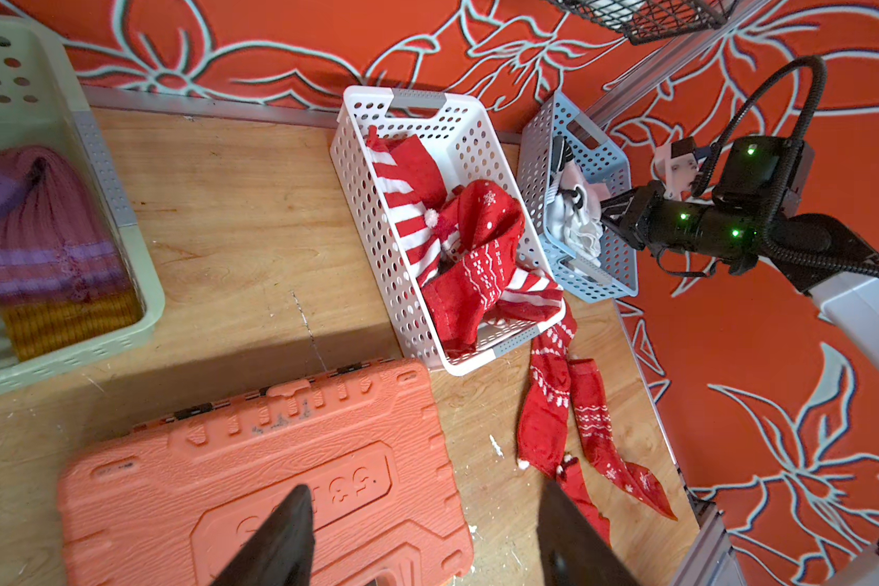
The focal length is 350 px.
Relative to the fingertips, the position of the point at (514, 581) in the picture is lower.
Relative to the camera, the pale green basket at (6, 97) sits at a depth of 25.7 cm.
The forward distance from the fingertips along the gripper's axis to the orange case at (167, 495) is 8.6 cm.
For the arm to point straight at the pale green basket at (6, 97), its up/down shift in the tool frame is 9.5 cm up.
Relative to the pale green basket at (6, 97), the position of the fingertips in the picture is lower.
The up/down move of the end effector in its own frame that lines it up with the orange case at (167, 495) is 11.7 cm down.
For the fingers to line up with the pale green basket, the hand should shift 30.5 cm left.
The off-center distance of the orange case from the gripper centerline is 16.3 cm left.
